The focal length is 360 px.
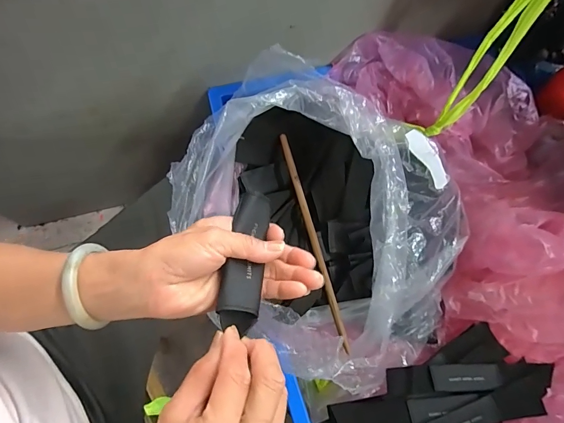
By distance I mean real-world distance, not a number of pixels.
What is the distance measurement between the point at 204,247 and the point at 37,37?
0.454 m

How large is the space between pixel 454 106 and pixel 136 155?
68.9 cm

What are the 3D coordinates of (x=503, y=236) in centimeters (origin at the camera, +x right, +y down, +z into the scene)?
(36.4, 4.0, 58.7)

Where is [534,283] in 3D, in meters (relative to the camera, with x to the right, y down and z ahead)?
(0.402, 0.115, 0.567)

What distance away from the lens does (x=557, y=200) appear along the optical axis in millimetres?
619

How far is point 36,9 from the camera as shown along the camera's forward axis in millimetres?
460

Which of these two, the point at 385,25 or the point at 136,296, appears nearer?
the point at 136,296

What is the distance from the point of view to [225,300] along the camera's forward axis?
26.7cm

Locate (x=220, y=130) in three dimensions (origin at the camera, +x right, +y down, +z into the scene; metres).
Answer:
(-0.085, -0.111, 0.489)

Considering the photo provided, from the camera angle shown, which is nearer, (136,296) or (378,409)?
(136,296)

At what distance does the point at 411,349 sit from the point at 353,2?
589 mm

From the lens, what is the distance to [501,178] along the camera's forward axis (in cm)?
66.0

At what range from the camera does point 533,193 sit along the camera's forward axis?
0.626m

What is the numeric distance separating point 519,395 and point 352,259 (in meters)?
0.312

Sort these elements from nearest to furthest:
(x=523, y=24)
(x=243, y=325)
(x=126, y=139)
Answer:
(x=243, y=325), (x=523, y=24), (x=126, y=139)

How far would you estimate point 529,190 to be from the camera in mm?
628

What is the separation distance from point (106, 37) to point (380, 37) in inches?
18.62

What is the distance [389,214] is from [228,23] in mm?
391

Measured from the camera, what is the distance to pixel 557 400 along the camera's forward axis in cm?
53.9

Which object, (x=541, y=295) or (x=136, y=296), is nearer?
(x=136, y=296)

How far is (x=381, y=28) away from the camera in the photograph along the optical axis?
0.687m

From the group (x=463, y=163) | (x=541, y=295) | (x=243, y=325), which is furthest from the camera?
(x=463, y=163)

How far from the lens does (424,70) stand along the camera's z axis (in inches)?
26.66
